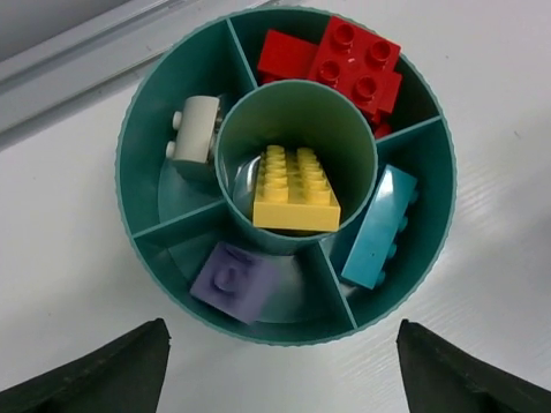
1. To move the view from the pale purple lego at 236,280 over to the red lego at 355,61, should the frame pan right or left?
Right
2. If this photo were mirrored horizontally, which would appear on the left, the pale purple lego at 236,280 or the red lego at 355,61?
The red lego
